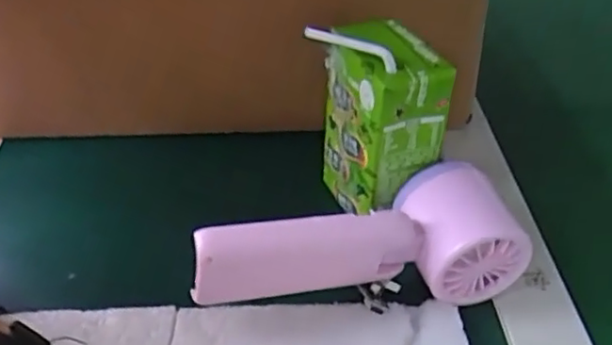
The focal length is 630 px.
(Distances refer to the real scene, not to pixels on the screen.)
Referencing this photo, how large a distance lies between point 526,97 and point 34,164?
2.907 feet

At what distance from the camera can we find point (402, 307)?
322 millimetres

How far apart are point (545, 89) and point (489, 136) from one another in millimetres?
679

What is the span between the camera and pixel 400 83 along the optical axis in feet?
0.994

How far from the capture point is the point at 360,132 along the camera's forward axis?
0.329 m

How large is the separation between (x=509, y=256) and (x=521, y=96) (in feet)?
2.909

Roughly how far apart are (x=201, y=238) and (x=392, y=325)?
10.4 centimetres

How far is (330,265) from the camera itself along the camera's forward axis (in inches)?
11.76

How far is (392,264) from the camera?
319mm

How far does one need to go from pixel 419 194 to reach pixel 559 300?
93 millimetres

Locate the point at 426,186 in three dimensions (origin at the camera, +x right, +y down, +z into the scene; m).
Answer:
(0.062, 0.007, 0.327)

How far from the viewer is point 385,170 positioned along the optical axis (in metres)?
0.334

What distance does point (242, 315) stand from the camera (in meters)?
0.319

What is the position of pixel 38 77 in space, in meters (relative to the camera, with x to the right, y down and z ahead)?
(-0.167, -0.059, 0.395)

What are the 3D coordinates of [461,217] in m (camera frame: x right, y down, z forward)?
(0.077, 0.022, 0.312)

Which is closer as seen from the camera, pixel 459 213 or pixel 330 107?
pixel 459 213

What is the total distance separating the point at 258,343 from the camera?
30.6cm

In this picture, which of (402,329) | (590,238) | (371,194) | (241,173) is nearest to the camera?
(402,329)

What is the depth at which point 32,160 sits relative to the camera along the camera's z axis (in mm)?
414

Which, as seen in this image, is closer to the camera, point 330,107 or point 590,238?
point 330,107

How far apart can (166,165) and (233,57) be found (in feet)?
0.274

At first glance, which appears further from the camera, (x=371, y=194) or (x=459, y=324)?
(x=371, y=194)

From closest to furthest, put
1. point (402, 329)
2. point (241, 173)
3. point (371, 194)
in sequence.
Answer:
point (402, 329) < point (371, 194) < point (241, 173)
